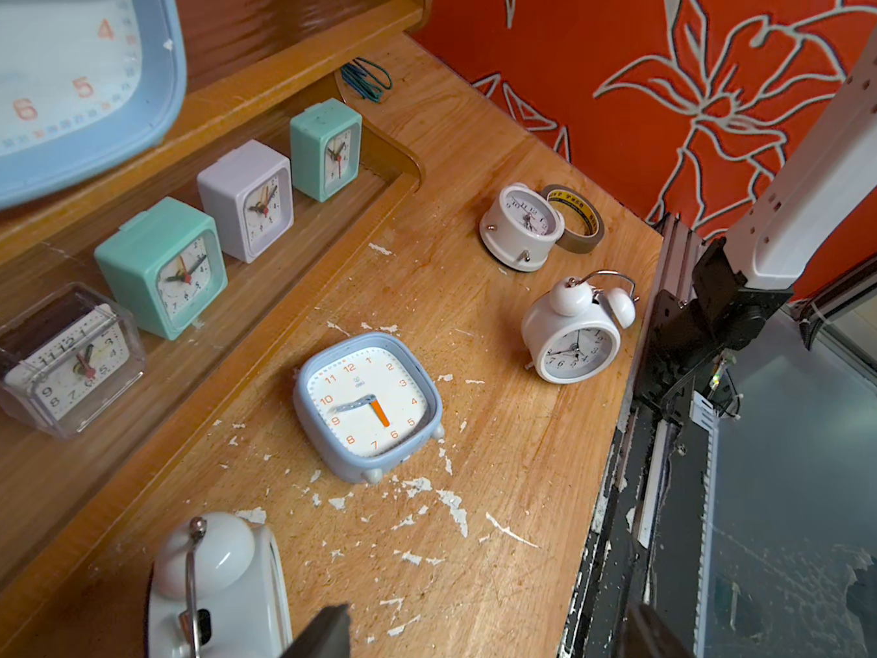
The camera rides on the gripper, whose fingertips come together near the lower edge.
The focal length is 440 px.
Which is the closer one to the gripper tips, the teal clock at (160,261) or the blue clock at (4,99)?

The blue clock

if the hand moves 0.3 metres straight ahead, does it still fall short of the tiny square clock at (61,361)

No

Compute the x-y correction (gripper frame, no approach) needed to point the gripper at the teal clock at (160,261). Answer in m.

Left: 0.183 metres, then up: 0.031 metres

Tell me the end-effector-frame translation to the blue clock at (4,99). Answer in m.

Left: 0.150 metres, then up: 0.099 metres, then forward: 0.097 metres

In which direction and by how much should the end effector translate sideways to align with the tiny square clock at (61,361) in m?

Left: 0.208 metres

